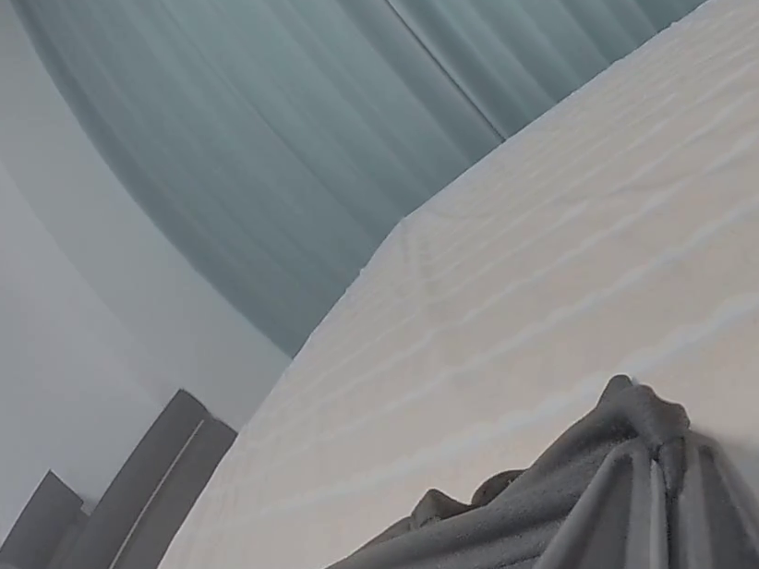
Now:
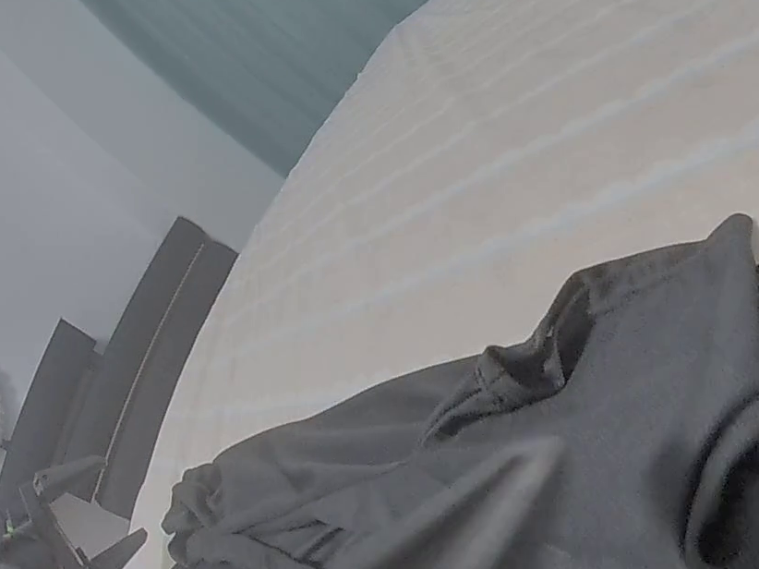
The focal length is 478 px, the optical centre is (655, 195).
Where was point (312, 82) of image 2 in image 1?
[322, 267]
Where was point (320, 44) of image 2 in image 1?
[330, 230]
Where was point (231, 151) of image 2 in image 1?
[238, 327]
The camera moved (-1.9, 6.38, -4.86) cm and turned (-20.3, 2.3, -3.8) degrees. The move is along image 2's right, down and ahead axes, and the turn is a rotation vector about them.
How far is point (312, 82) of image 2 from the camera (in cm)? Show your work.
Match in image 1: (322, 267)
Lens distortion: too large to triangulate
Estimated depth ≈ 165.5 cm
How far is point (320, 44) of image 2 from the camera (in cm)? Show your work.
Match in image 1: (330, 230)
Lens distortion: too large to triangulate
Estimated depth ≈ 153.5 cm
